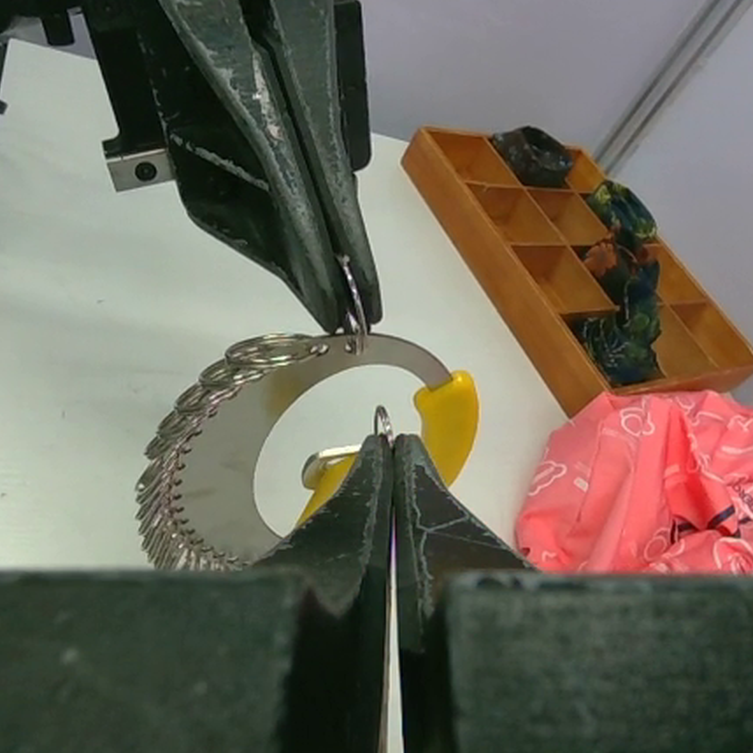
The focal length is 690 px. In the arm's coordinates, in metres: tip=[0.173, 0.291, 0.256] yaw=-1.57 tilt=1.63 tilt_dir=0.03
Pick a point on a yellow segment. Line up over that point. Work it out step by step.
Yellow segment: pixel (448, 406)
Where the gripper would land: (167, 739)
Gap right in the picture ~ 0.019 m
Gap up in the picture ~ 0.025 m
Picture right, in the arm's axes = (cos(yaw), sin(yaw)) = (cos(-1.57), sin(-1.57)) = (0.001, -1.000)
Picture up, in the arm's axes = (-sin(yaw), cos(yaw)) = (1.000, 0.001)
Move = gap right * picture right + gap up * picture up = 0.019 * (0.001, -1.000) + 0.025 * (1.000, 0.001) = (0.025, -0.019) m
Goal = tip + move = (0.173, 0.291) + (0.025, -0.019) = (0.198, 0.272) m
Length of the move = sqrt(0.025**2 + (-0.019)**2) = 0.031 m
Lined up to begin with (within 0.02 m)? 0.031 >= 0.02, so no
